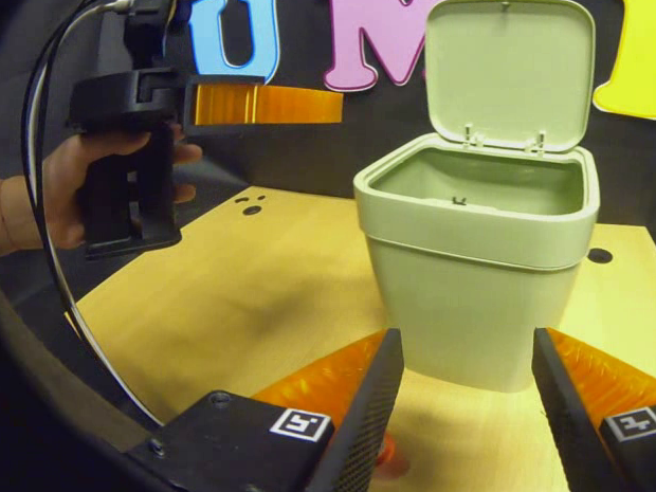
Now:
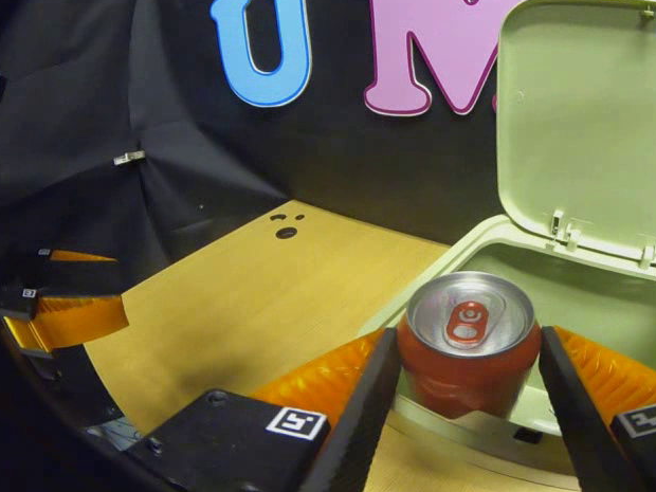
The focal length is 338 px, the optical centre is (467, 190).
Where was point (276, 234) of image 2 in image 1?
[243, 212]
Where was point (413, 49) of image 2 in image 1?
[363, 39]
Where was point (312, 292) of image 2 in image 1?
[284, 248]
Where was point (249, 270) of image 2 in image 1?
[224, 240]
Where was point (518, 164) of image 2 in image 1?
[442, 99]
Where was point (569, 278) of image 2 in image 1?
[485, 176]
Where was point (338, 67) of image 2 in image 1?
[302, 58]
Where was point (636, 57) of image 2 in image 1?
[502, 28]
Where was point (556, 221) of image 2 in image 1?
[467, 130]
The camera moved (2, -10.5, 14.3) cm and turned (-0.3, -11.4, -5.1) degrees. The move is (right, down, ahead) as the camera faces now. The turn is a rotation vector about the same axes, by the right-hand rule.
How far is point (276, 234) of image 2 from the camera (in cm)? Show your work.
Same point in image 1: (243, 212)
Lens distortion: too large to triangulate
Depth ≈ 71.0 cm
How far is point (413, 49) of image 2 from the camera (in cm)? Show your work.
Same point in image 1: (363, 39)
Lens distortion: too large to triangulate
Depth ≈ 41.5 cm
